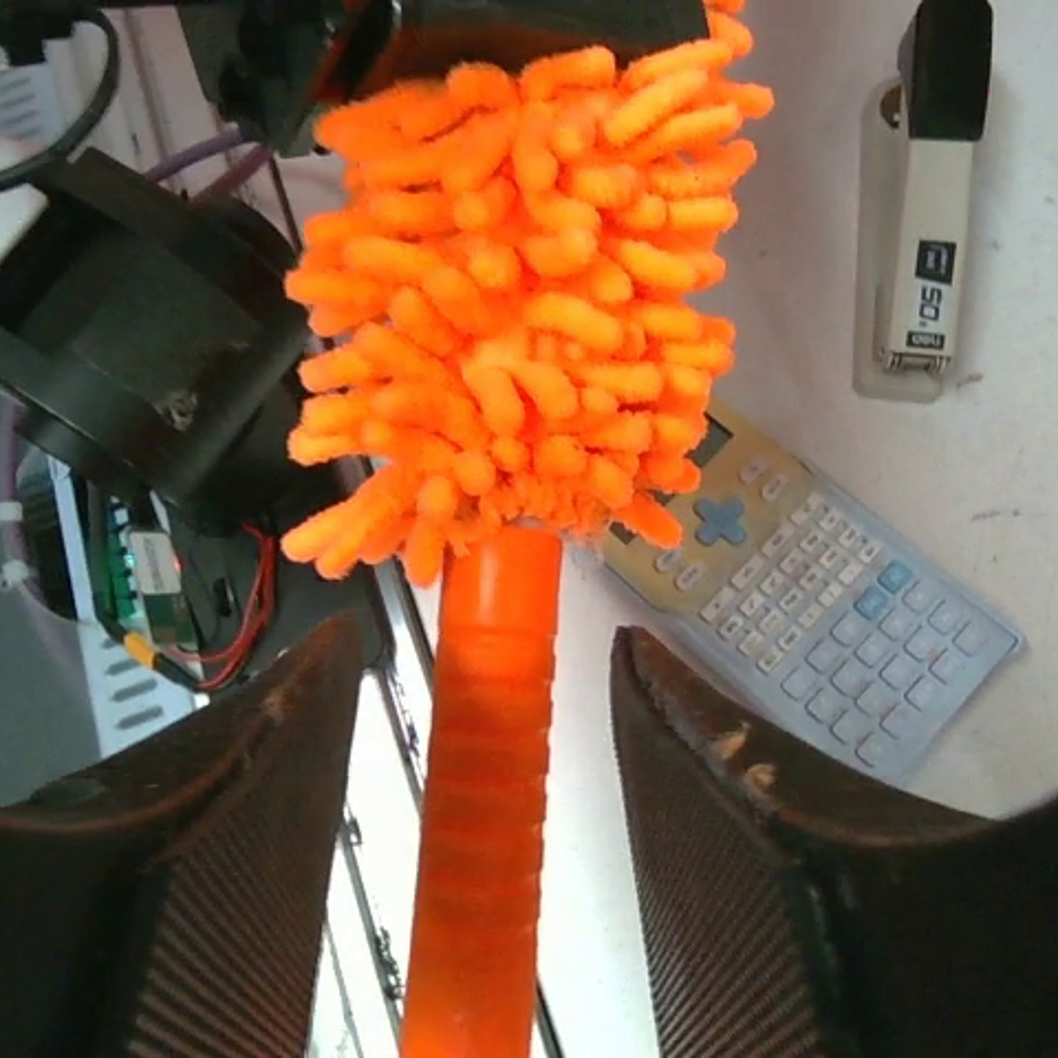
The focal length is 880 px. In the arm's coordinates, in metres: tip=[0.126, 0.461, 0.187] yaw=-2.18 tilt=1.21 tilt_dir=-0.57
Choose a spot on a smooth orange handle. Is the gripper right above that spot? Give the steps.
Smooth orange handle: pixel (470, 986)
Where the gripper would land: (491, 648)
Offset right in the image ≈ -0.004 m
Offset up in the image ≈ -0.056 m
Image right, in the arm's axes = (cos(yaw), sin(yaw)) = (cos(-2.18), sin(-2.18)) = (-0.572, -0.820)
Image up, in the arm's axes = (-sin(yaw), cos(yaw)) = (0.820, -0.572)
Move = offset right × image right + offset up × image up = -0.004 × (-0.572, -0.820) + (-0.056) × (0.820, -0.572) = (-0.044, 0.035) m
New position = tip + move = (0.126, 0.461) + (-0.044, 0.035) = (0.082, 0.496) m
Length of the move = √((-0.044)² + 0.035²) = 0.056 m
Lined up (within 0.02 m)? 0.056 ≥ 0.02, so no
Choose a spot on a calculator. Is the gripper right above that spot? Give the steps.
Calculator: pixel (794, 594)
Where the gripper would land: (491, 648)
Offset right in the image ≈ 0.090 m
Offset up in the image ≈ 0.051 m
Image right, in the arm's axes = (cos(yaw), sin(yaw)) = (cos(-2.18), sin(-2.18)) = (-0.572, -0.820)
Image up, in the arm's axes = (-sin(yaw), cos(yaw)) = (0.820, -0.572)
Move = offset right × image right + offset up × image up = 0.090 × (-0.572, -0.820) + 0.051 × (0.820, -0.572) = (-0.010, -0.103) m
New position = tip + move = (0.126, 0.461) + (-0.010, -0.103) = (0.116, 0.358) m
Length of the move = √((-0.010)² + (-0.103)²) = 0.103 m
Lined up (within 0.02 m)? 0.103 ≥ 0.02, so no
